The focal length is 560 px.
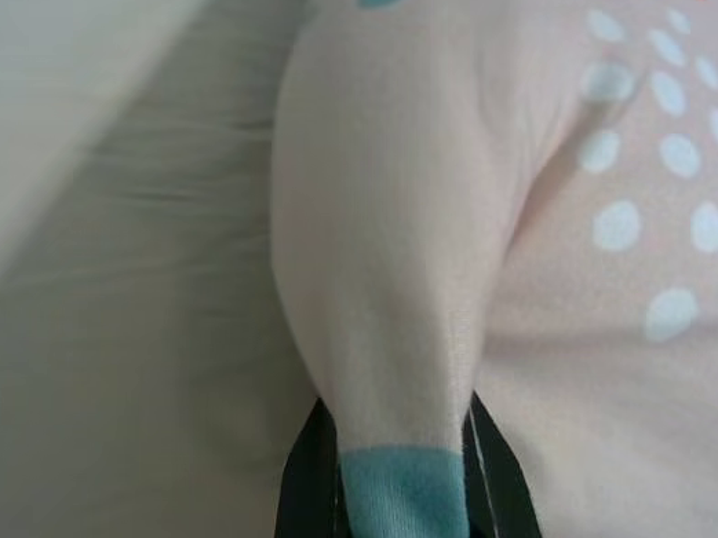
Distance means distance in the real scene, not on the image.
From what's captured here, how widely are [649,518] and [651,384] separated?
0.027 metres

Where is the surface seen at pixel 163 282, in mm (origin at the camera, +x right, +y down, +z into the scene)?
(-65, 5, 183)

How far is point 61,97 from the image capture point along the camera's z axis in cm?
19.2

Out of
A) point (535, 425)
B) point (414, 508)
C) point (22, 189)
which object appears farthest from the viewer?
point (22, 189)

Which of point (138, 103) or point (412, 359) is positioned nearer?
point (412, 359)

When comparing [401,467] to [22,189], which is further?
[22,189]

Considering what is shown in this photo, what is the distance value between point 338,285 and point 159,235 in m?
0.133

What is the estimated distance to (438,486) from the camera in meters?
0.067

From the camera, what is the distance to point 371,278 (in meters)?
0.074

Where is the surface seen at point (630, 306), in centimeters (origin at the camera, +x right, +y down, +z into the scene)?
(5.5, 0.8, 11.4)

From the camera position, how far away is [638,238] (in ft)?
0.380

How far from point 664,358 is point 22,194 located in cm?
18.1

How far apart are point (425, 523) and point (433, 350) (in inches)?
0.82

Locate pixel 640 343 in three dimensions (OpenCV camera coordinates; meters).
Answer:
(0.058, 0.015, 0.117)

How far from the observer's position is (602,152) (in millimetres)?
116

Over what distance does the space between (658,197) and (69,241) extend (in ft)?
0.531

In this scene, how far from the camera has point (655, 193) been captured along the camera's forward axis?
0.393 ft

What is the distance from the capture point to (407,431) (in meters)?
0.069

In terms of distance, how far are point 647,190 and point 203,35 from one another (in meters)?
0.198

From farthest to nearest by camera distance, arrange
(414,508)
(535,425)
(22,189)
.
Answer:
(22,189) → (535,425) → (414,508)

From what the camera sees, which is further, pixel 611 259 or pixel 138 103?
pixel 138 103

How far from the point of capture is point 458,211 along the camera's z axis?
0.080 m

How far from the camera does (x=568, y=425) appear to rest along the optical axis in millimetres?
111
